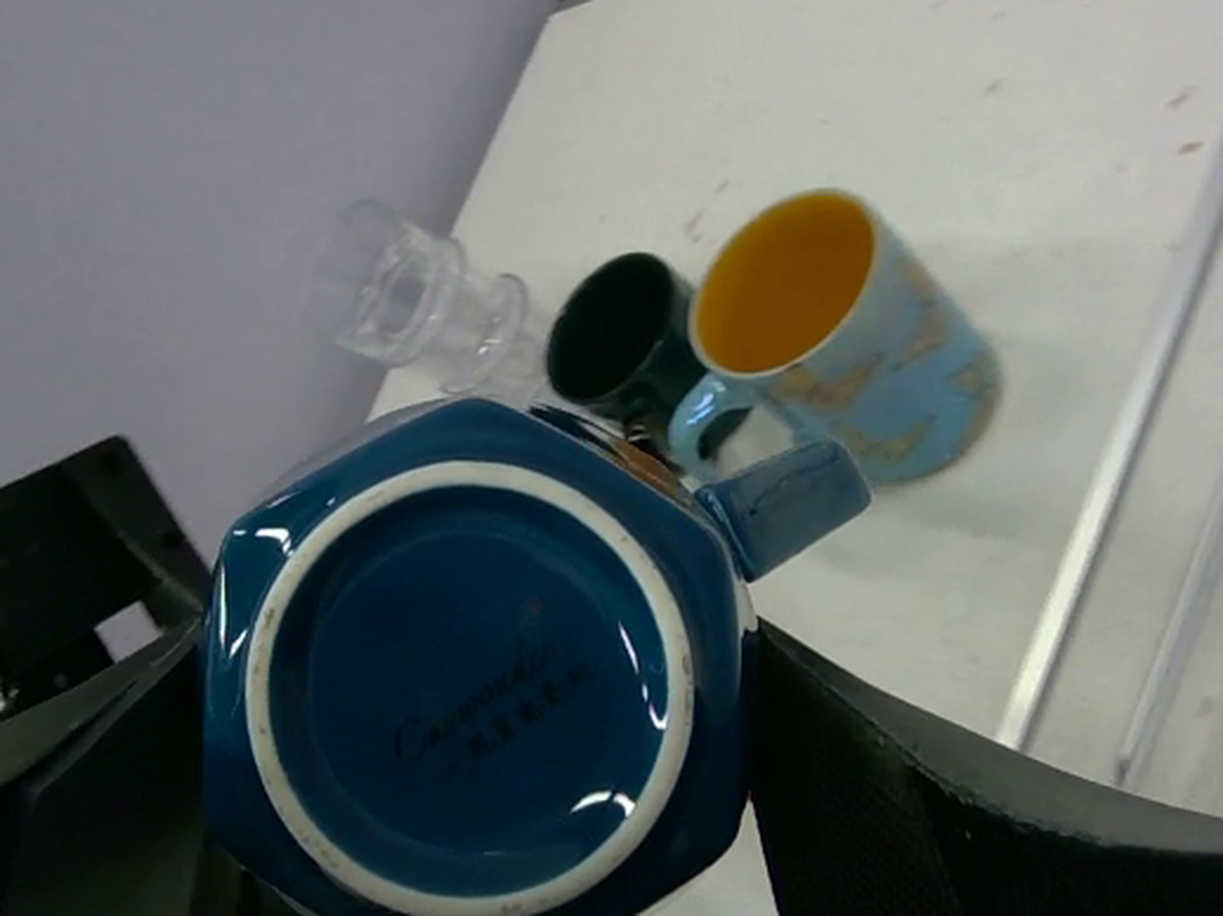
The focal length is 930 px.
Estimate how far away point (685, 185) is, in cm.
61.5
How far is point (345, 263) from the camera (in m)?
0.516
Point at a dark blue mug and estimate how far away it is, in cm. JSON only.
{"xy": [480, 645], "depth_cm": 10.3}
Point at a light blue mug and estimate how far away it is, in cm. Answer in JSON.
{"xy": [905, 355], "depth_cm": 35.5}
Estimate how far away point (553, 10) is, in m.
0.887
